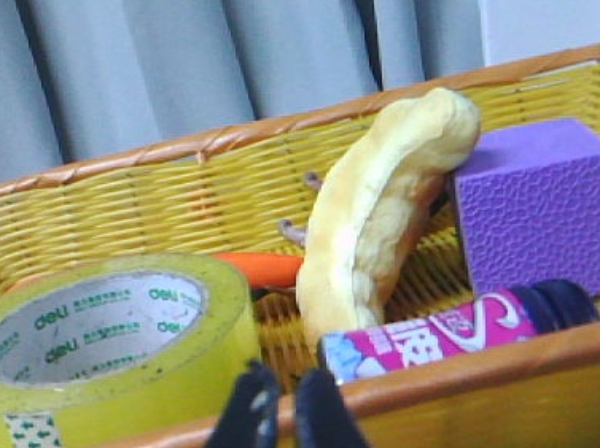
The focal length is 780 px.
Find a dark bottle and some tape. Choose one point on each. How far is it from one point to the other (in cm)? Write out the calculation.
Dark bottle: pixel (516, 313), depth ≈ 22.4 cm
Tape: pixel (113, 348), depth ≈ 31.4 cm
Offset in the image plane ≈ 13.7 cm
Depth offset = 31.4 - 22.4 = 9.0 cm
Straight-line distance = √(offset in the image plane² + depth offset²) = √(13.7² + 9.0²) = 16.4 cm
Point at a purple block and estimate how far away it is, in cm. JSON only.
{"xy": [537, 191], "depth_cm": 30.1}
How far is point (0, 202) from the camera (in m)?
0.431
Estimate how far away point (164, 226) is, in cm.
43.1
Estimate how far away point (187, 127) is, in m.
0.623
